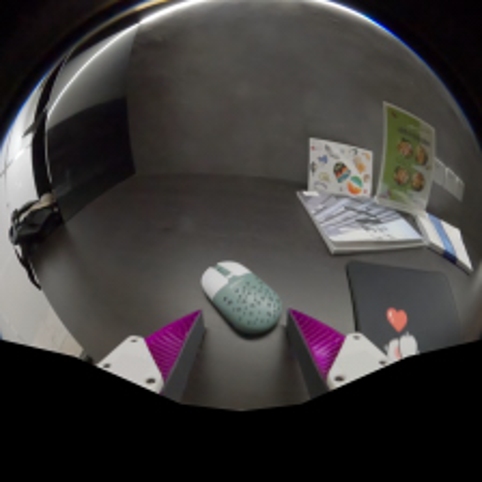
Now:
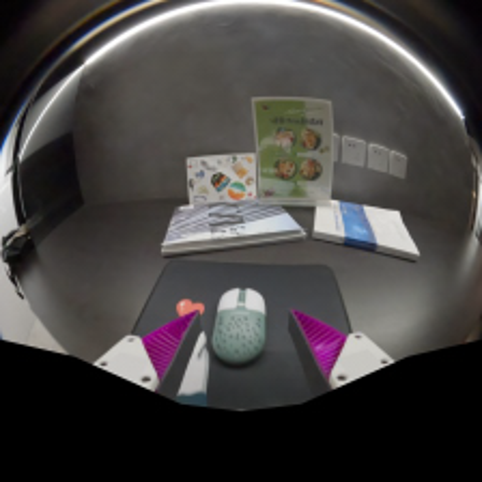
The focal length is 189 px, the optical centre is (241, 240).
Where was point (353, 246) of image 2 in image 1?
[446, 257]
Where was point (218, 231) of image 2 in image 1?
[370, 230]
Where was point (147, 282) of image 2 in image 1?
[336, 292]
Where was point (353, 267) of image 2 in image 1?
[450, 275]
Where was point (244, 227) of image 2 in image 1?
[387, 228]
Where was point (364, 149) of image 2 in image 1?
[443, 171]
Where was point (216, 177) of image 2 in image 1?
[338, 166]
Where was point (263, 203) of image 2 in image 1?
[380, 203]
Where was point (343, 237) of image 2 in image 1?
[443, 250]
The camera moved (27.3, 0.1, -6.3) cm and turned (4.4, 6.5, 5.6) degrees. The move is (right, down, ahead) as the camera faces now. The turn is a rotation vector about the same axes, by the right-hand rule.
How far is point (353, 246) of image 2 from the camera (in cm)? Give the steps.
Same point in image 1: (446, 257)
Lens distortion: too large to triangulate
Estimated depth ~ 36.5 cm
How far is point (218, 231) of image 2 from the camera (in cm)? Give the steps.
Same point in image 1: (370, 230)
Lens distortion: too large to triangulate
Estimated depth ~ 41.0 cm
